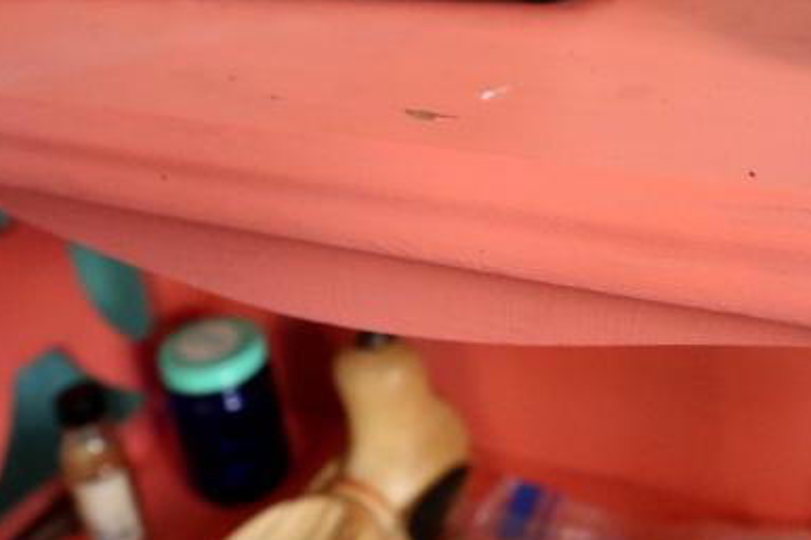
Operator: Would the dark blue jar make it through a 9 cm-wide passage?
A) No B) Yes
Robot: B)
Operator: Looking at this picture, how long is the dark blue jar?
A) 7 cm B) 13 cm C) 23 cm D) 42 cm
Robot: A)
